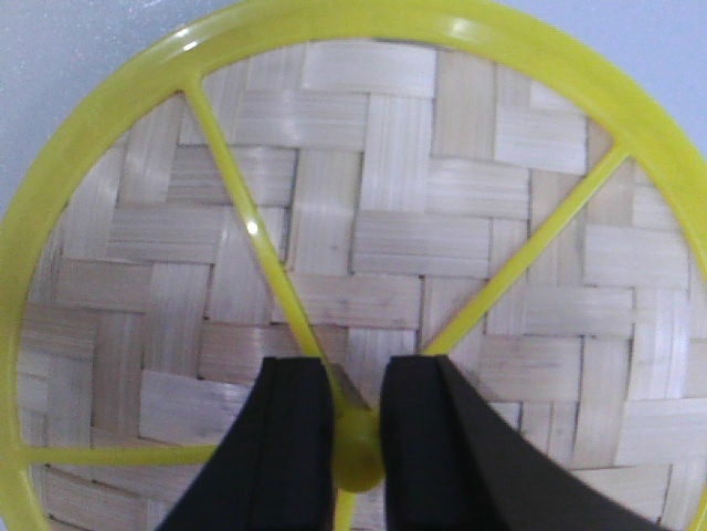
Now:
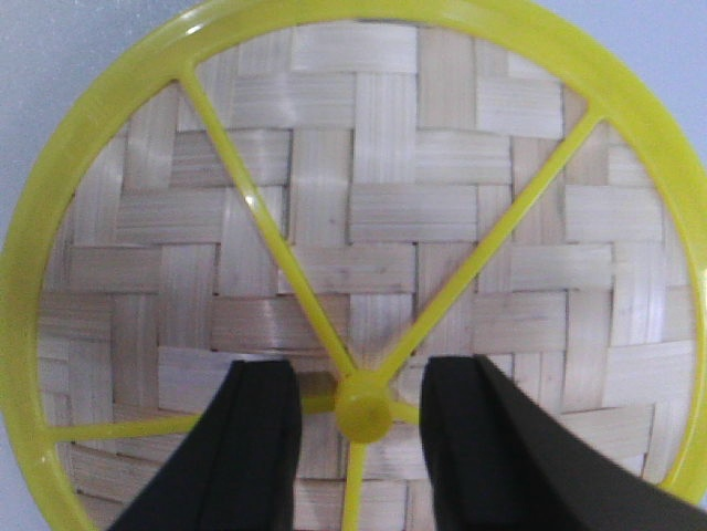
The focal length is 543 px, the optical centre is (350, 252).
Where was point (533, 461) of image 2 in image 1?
on the gripper
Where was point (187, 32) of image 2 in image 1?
moved
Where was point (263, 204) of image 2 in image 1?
moved
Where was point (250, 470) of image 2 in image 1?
on the gripper
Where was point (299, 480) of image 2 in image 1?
out of view
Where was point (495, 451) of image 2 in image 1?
on the gripper
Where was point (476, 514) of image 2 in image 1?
on the gripper
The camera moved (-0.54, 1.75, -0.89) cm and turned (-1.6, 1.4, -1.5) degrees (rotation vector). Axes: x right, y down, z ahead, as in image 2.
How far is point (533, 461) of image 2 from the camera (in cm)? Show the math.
In image 1: it moves with the camera, so can't triangulate
Depth by eye ≈ 7.7 cm
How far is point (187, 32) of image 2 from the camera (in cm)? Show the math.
In image 1: it moved, so can't triangulate
Depth by eye ≈ 14.4 cm
